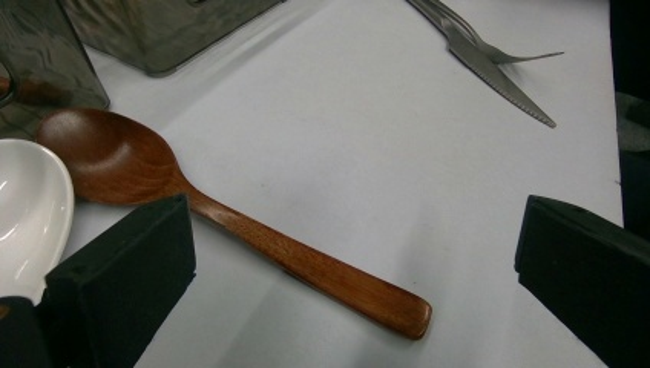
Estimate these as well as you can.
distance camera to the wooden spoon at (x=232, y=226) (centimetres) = 13.5
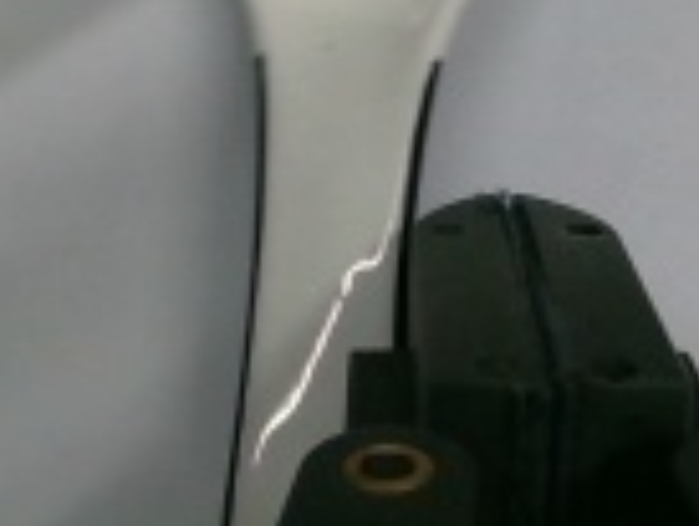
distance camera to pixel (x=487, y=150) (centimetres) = 12.1
